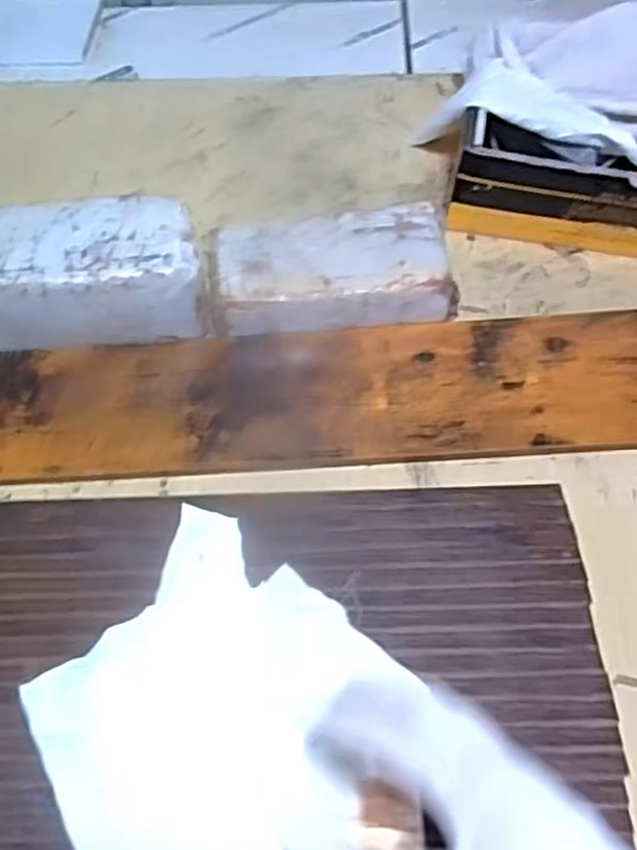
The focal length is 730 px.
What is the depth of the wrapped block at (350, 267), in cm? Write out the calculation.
Edge pixels: (215, 288), (449, 259)
Actual size ≈ 21.4 cm
Size in the image = √((449 - 215)² + (288 - 259)²) = 236 px
Depth = focal length · actual size / size in the image = 730 · 21.4 / 236 = 66.2 cm
